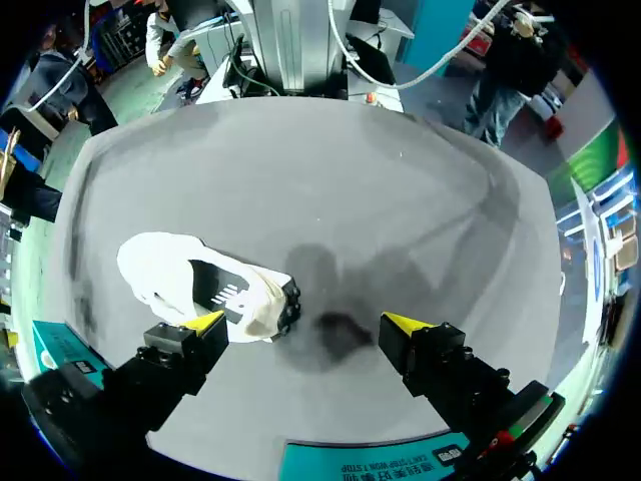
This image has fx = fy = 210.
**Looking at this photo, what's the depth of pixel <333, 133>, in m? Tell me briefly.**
The distance between the lens and pixel <333, 133> is 0.338 m.

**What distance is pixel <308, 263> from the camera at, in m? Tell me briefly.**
Relative to the camera, pixel <308, 263> sits at a depth of 0.288 m.

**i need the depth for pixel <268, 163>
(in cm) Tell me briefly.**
Pixel <268, 163> appears at a camera distance of 32.2 cm.

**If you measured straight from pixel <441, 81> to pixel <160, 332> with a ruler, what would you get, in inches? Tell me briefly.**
The estimated distance from pixel <160, 332> to pixel <441, 81> is 102.3 in.

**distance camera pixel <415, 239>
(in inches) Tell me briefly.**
In this image, the depth of pixel <415, 239> is roughly 11.7 in.

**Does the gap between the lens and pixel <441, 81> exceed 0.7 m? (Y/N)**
Y

